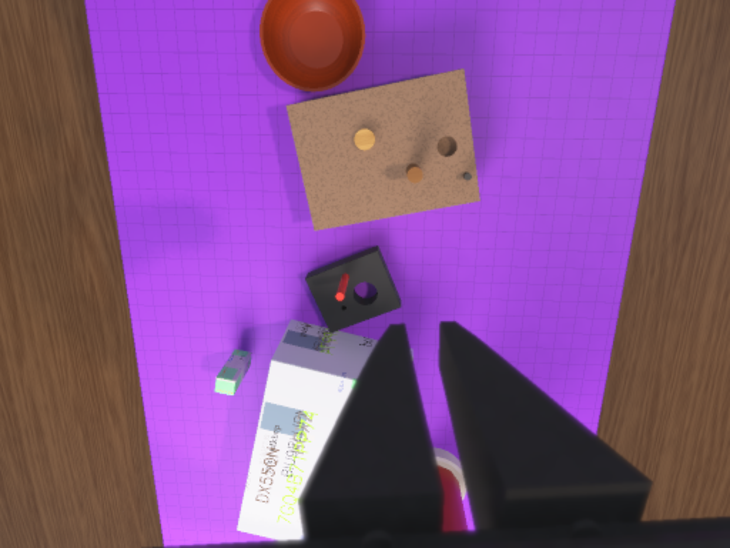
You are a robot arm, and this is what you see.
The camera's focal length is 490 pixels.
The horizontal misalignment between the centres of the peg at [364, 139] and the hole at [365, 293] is 16.1 centimetres.
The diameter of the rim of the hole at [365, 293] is 2.6 centimetres.
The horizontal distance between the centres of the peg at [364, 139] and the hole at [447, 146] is 7.4 centimetres.
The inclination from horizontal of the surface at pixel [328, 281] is 0°.
